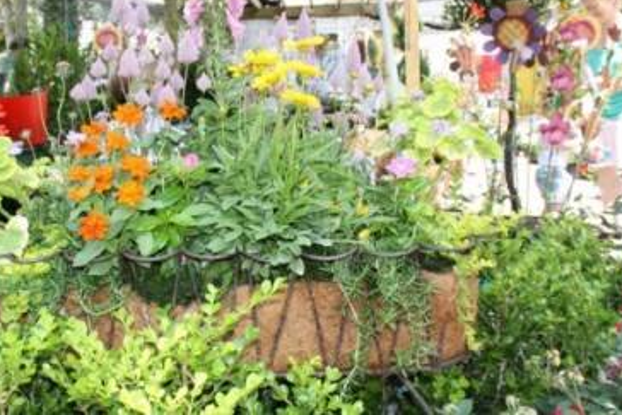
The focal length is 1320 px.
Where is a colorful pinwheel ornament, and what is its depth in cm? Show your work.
Location: (513, 35)
Endpoints: (482, 26), (540, 43)
Size in pixels = √((540 - 482)² + (43 - 26)²) = 60 px
Actual size ≈ 16.7 cm
Distance from the camera = focal length × actual size / size in pixels = 1320 × 16.7 / 60 = 367.4 cm
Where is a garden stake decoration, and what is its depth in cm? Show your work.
Location: (513, 53)
Endpoints: (513, 210), (515, 0)
Size in pixels = √((515 - 513)² + (210 - 0)²) = 210 px
Actual size ≈ 58.1 cm
Distance from the camera = focal length × actual size / size in pixels = 1320 × 58.1 / 210 = 365.2 cm
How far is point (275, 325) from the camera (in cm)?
290.6
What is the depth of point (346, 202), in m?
3.088
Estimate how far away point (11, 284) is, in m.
3.031
